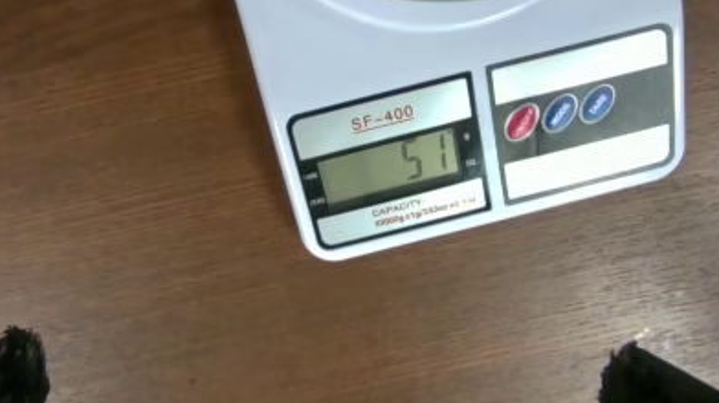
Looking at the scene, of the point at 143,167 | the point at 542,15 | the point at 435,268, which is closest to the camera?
the point at 542,15

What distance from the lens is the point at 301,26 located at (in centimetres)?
20.0

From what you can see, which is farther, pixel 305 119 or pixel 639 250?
pixel 639 250

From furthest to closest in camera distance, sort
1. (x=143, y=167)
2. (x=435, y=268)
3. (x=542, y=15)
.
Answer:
(x=435, y=268)
(x=143, y=167)
(x=542, y=15)

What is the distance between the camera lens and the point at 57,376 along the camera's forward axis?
0.256 metres

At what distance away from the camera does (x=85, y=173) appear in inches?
9.11

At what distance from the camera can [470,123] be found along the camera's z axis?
0.219 m

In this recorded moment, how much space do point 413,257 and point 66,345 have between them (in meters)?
0.152

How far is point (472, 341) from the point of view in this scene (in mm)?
269

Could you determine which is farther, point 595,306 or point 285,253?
point 595,306

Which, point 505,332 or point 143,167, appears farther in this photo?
point 505,332

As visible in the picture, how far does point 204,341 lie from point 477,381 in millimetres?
123

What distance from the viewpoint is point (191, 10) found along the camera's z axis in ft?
0.712

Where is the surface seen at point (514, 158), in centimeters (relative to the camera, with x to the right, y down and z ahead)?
(5.8, -1.7, 22.7)

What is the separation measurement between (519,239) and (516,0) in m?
0.101

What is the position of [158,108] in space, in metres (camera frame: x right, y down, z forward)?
(-0.078, -0.036, 0.227)

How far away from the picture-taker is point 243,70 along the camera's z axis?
0.739 feet

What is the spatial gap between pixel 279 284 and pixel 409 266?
0.182ft

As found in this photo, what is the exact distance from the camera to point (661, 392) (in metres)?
0.087

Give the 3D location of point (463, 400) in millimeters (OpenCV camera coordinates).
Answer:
(47, 90, 278)

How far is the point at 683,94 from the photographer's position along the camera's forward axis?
0.226 meters

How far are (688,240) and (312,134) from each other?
0.172 meters

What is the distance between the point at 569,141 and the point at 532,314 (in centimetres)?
8.3
